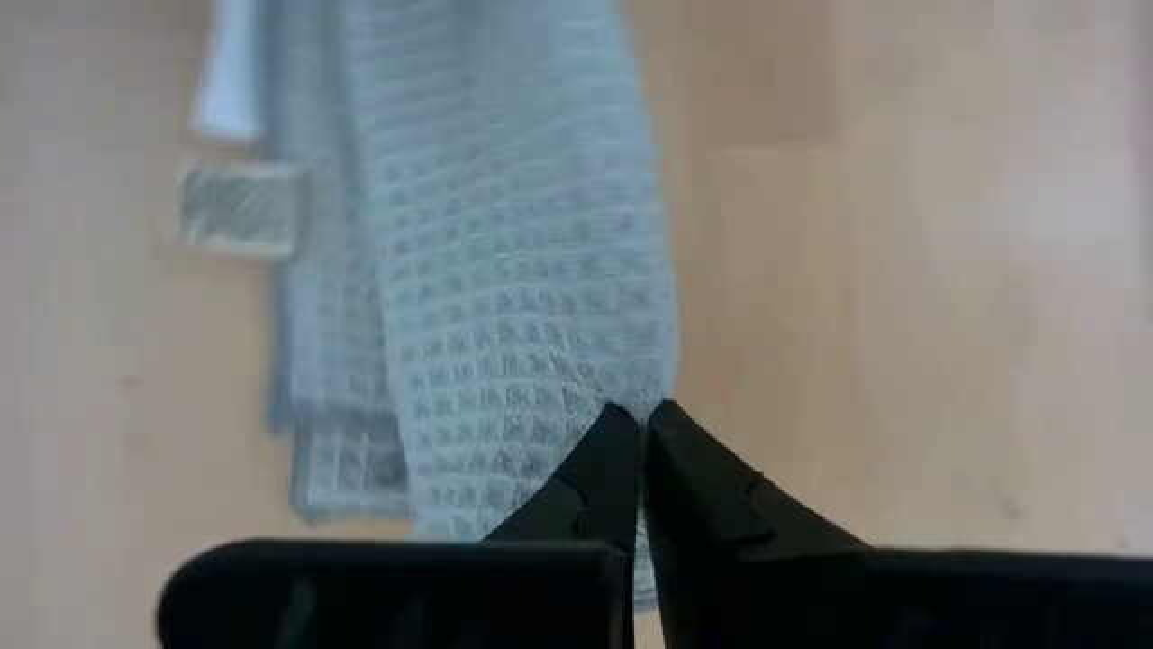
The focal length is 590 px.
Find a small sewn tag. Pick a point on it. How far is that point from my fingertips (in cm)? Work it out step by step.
Where the fingertips would meet: pixel (635, 432), depth ≈ 11.0 cm
Small sewn tag: pixel (242, 197), depth ≈ 16.8 cm
Forward = object depth - fingertip depth = 16.8 - 11.0 = 5.8 cm
Right of the fingertips ≈ -10.9 cm
Down from the fingertips ≈ -5.8 cm
Straight-line distance = √(forward² + right² + down²) = √(5.8² + (-10.9)² + (-5.8)²) = 13.6 cm
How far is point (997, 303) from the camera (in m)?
0.174
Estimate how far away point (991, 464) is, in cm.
17.3
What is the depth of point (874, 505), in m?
0.172
